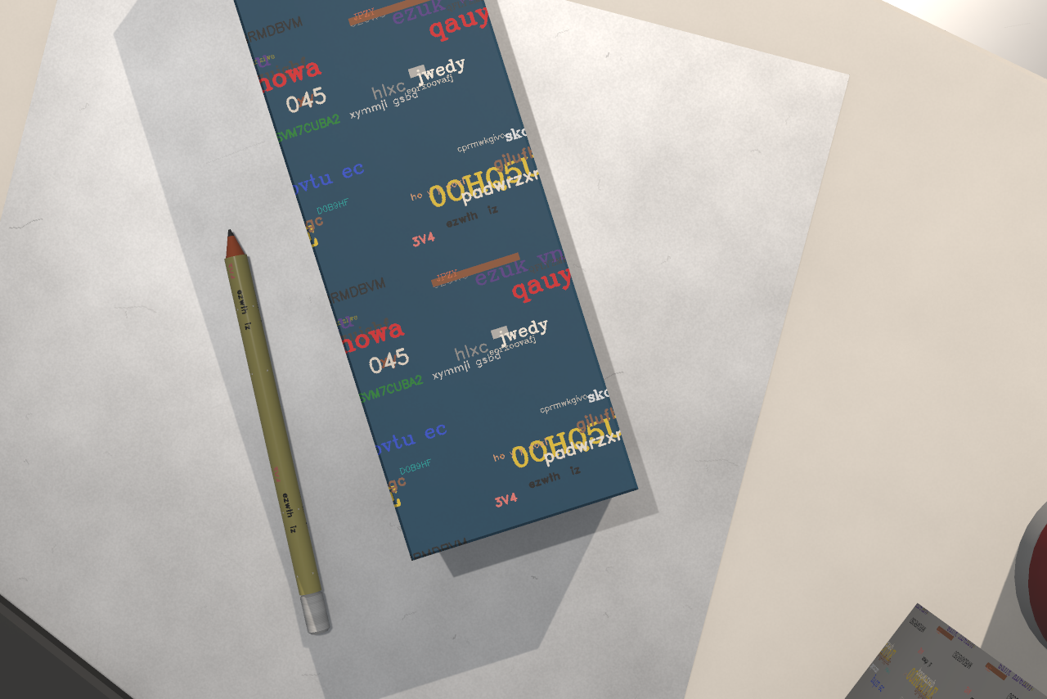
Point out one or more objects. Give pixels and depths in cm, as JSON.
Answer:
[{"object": "pen", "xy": [276, 437], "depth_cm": 51.9}]

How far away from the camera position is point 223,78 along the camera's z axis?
52.5cm

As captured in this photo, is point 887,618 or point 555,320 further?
point 887,618

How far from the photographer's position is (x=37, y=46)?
0.53 metres

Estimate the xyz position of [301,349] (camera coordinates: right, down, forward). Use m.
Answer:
(-0.073, 0.000, 0.526)

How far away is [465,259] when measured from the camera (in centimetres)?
45.8

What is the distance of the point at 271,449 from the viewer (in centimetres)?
51.9

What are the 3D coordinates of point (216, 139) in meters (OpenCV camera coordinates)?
(-0.101, -0.069, 0.525)

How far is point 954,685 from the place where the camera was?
0.45 m

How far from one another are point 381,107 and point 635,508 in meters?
0.16

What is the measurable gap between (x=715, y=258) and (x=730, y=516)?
8.4 cm

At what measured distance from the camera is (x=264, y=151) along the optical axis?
1.722 feet

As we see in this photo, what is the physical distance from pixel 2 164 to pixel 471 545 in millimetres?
199

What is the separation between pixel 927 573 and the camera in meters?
0.53

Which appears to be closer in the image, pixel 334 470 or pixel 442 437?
pixel 442 437

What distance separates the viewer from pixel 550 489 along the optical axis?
1.505 feet
